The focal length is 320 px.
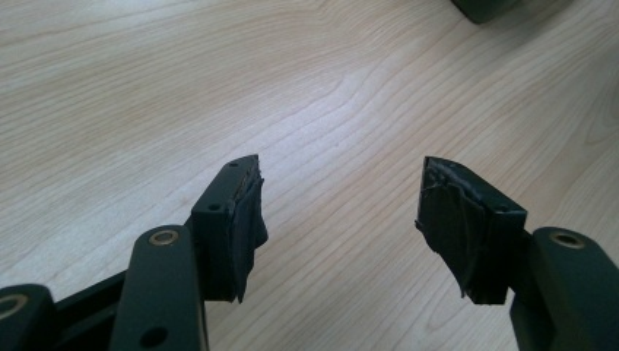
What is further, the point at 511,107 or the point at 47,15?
the point at 511,107

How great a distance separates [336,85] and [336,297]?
0.11 metres

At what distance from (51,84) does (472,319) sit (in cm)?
23.0

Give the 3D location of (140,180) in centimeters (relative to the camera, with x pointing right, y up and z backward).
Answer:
(-7.3, -0.3, -13.8)

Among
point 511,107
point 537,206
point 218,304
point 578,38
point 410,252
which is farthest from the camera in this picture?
point 578,38

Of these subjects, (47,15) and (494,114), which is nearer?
(47,15)

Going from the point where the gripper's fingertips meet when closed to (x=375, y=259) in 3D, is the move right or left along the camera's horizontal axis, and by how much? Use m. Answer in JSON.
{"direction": "right", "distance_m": 0.023}

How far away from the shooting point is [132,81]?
0.15 metres

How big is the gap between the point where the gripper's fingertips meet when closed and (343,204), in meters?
0.05

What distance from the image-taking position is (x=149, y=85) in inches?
6.00

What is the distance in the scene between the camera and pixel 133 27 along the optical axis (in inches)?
6.29

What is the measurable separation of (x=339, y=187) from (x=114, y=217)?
0.10 metres

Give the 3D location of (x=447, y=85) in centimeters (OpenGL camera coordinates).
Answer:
(9.1, 5.8, -20.6)

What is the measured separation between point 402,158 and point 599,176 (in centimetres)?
15.6

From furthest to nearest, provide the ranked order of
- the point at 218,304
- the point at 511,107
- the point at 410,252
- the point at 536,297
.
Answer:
1. the point at 511,107
2. the point at 410,252
3. the point at 218,304
4. the point at 536,297

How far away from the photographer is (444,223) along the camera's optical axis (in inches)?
3.45

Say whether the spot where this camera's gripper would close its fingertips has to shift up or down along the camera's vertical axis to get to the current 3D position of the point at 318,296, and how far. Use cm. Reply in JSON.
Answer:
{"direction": "down", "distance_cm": 4.8}

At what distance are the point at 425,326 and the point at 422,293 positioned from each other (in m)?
0.01

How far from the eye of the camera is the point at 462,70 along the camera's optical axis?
0.21 metres

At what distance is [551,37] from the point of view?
256 millimetres

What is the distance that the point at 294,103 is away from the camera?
17.1 cm

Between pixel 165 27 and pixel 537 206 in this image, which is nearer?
pixel 165 27

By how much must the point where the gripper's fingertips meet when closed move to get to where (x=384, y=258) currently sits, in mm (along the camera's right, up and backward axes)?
(27, -35, -44)

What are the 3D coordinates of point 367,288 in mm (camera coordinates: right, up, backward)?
(28, -54, -150)

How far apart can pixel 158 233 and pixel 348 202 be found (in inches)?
4.13

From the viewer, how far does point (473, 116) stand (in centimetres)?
20.4

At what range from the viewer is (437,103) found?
19.9cm
